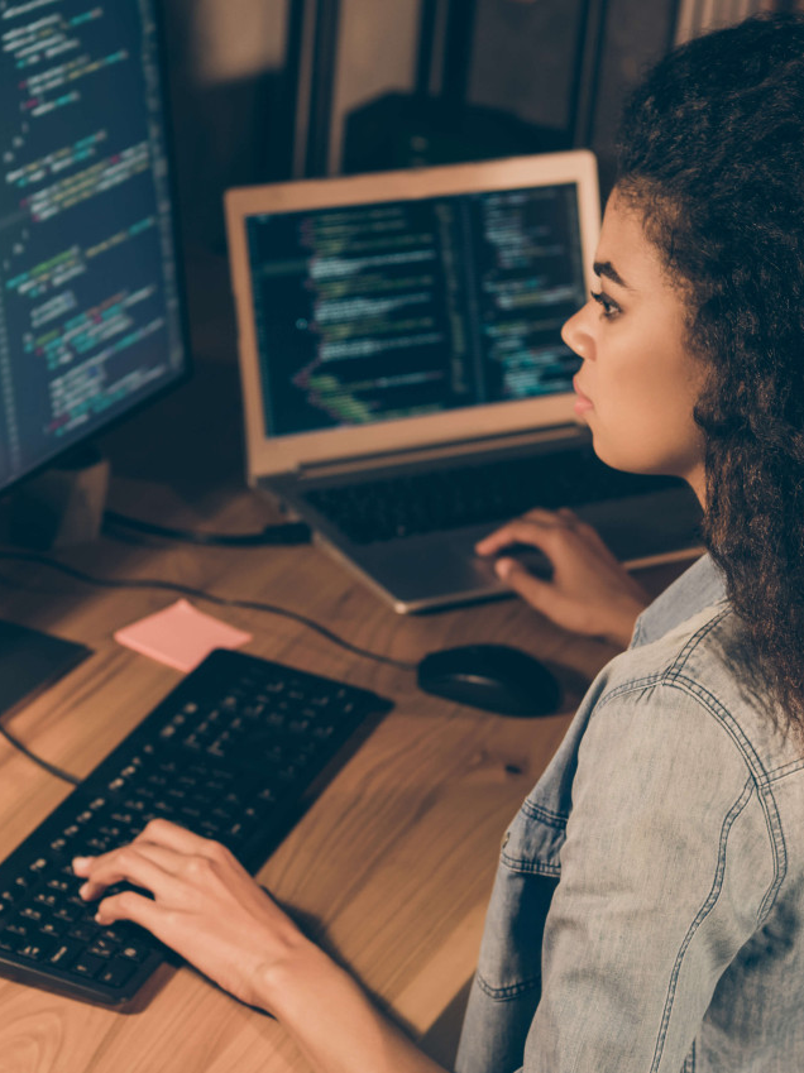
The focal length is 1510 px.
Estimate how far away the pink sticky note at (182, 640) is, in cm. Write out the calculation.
Opposite edges: (114, 635), (251, 639)
Physical size ~ 10.6 cm
Apparent size = sqrt((251 - 114)**2 + (639 - 635)**2) = 137 px
Distance = focal length * physical size / apparent size = 1510 * 10.6 / 137 = 116.8 cm
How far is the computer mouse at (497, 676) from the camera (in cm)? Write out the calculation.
Opposite edges: (417, 663), (561, 701)
Physical size ~ 11.0 cm
Apparent size = sqrt((561 - 417)**2 + (701 - 663)**2) = 149 px
Distance = focal length * physical size / apparent size = 1510 * 11.0 / 149 = 111.5 cm
